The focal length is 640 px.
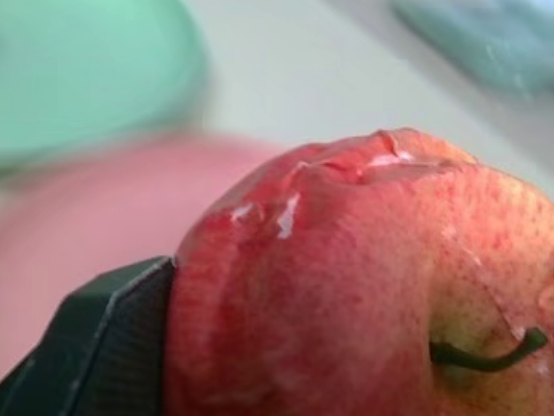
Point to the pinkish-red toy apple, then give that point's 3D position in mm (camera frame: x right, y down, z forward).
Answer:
(378, 376), at (13, 21, 78)

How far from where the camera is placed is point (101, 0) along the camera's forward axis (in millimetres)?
349

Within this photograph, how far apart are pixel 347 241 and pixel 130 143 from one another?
19.9 centimetres

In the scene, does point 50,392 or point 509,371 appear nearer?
point 50,392

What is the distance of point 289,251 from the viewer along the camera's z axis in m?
0.08

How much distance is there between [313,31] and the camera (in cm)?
42.8

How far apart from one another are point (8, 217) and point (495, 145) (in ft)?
0.96

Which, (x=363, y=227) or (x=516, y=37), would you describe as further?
(x=516, y=37)

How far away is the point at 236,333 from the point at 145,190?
18.8 centimetres

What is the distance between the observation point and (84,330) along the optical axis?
0.234ft

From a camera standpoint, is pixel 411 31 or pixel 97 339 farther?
pixel 411 31

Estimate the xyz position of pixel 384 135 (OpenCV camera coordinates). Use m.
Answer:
(0.018, -0.012, 0.103)

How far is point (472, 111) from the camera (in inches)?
16.51

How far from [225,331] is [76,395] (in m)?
0.02

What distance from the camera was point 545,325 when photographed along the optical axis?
0.09 m

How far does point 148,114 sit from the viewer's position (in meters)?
0.29

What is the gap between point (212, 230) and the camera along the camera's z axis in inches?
3.64

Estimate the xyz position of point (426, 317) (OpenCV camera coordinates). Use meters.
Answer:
(0.020, 0.015, 0.085)
